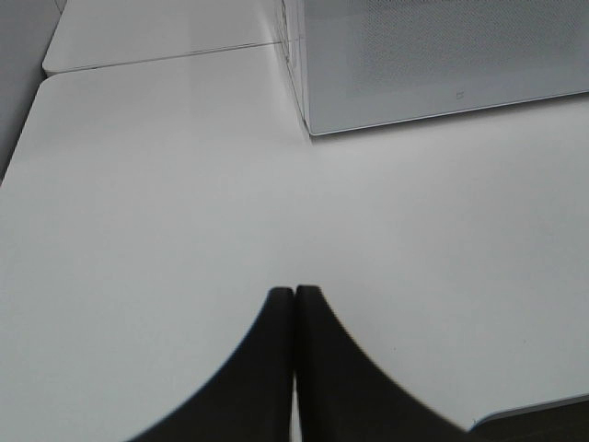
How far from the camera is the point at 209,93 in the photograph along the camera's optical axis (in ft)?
2.089

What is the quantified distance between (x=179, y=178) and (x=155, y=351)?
208mm

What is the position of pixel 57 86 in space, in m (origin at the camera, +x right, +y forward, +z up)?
(-0.350, 0.683, 0.171)

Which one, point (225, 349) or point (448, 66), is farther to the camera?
point (448, 66)

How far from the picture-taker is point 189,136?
0.577m

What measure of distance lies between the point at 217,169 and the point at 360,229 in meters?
0.185

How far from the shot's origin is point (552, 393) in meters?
0.338

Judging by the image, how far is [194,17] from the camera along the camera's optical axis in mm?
792

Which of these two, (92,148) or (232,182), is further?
(92,148)

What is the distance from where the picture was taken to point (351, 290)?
40.8cm

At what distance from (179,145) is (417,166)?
288 millimetres

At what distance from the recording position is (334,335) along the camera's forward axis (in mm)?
91

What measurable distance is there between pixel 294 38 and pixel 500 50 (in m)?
0.218

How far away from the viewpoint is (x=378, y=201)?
0.476 meters

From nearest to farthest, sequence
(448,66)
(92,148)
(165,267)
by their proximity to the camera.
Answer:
(165,267) < (448,66) < (92,148)

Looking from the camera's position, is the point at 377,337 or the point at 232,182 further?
the point at 232,182

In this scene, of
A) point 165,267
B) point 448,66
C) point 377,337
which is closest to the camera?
point 377,337

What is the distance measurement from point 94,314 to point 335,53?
0.339m

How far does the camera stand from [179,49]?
0.727m

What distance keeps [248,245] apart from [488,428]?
0.829 feet

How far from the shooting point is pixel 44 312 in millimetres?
423

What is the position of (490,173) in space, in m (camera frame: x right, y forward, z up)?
(0.212, 0.488, 0.029)

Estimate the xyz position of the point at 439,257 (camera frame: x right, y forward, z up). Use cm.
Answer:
(13.6, 42.4, -5.2)
